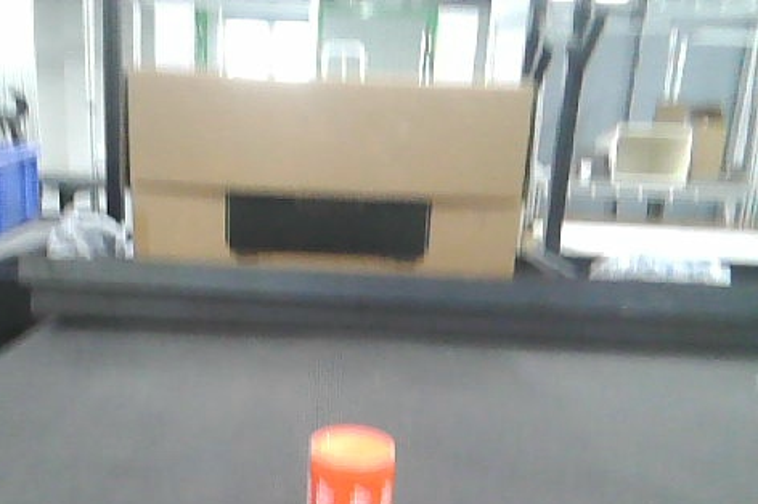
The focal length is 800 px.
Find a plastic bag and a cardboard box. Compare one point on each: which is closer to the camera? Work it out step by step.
Plastic bag: at (85, 233), depth ≈ 143.9 cm
Cardboard box: at (217, 143), depth ≈ 90.7 cm
Depths: 90.7 < 143.9
Closer: cardboard box
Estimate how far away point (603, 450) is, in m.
0.641
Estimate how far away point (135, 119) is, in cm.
91.8
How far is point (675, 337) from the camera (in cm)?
93.7
